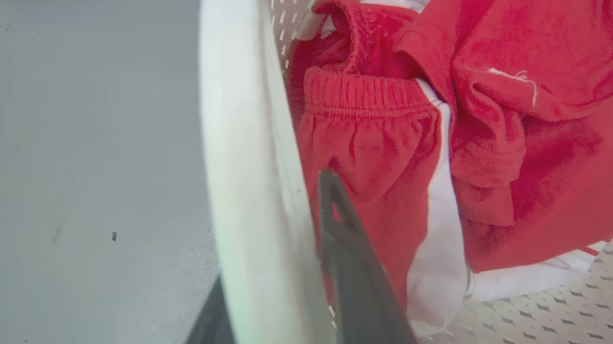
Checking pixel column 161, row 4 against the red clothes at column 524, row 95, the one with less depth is the red clothes at column 524, row 95.
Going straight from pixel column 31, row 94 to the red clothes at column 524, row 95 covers 0.56 m.
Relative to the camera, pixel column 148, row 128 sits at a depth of 0.45 m.
